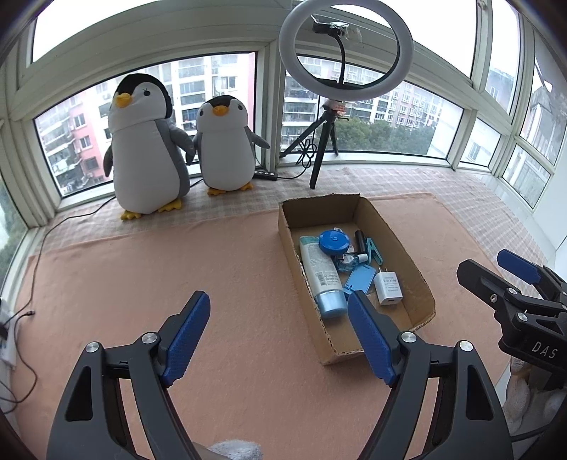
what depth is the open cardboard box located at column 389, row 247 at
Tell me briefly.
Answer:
Depth: 32 centimeters.
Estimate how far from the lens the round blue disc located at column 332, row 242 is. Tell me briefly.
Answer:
Estimated at 32 centimeters.
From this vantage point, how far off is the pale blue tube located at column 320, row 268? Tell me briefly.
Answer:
Roughly 30 centimeters.
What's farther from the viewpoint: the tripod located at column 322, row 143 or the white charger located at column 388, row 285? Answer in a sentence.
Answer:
The tripod is farther.
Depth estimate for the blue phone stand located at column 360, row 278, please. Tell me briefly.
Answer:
Somewhere near 32 centimeters.
